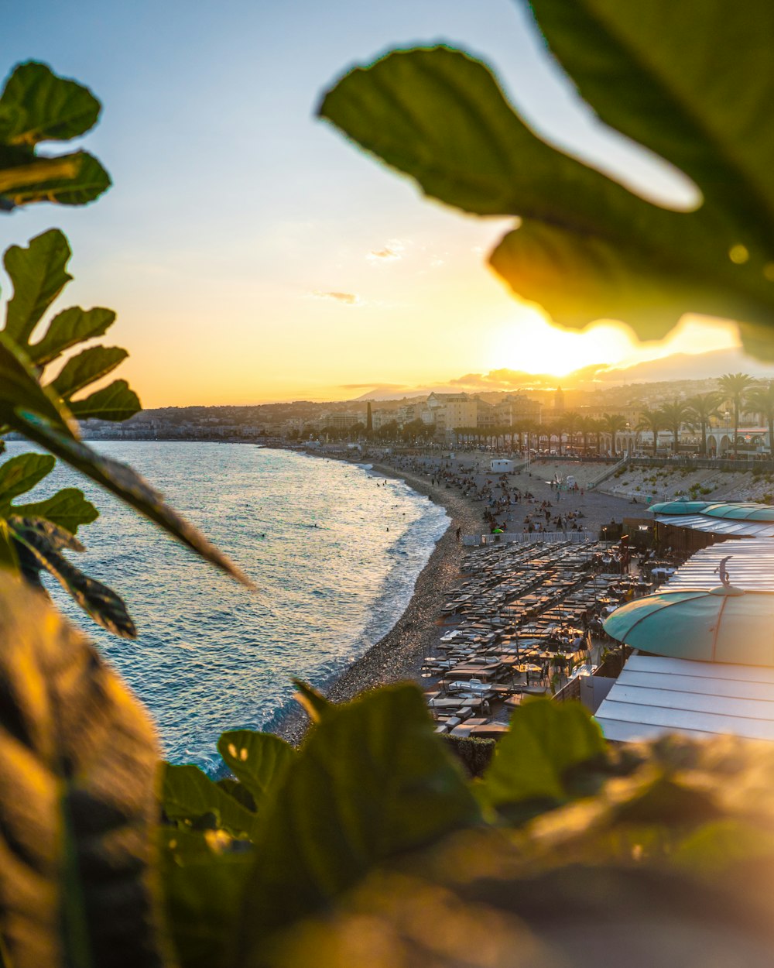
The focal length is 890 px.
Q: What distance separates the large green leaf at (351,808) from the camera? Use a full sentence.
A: The large green leaf at (351,808) appears at a camera distance of 45.8 centimeters.
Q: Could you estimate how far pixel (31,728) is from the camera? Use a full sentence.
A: The range from the camera to pixel (31,728) is 45.5 centimeters.
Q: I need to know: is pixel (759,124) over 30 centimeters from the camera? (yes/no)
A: Yes.
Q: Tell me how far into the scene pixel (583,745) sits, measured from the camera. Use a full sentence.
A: Relative to the camera, pixel (583,745) sits at a depth of 46.5 centimeters.
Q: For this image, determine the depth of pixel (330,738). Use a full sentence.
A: In this image, the depth of pixel (330,738) is roughly 45.7 centimeters.
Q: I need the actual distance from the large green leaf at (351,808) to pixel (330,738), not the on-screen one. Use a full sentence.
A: The 3D distance between the large green leaf at (351,808) and pixel (330,738) comes to 3.8 centimeters.
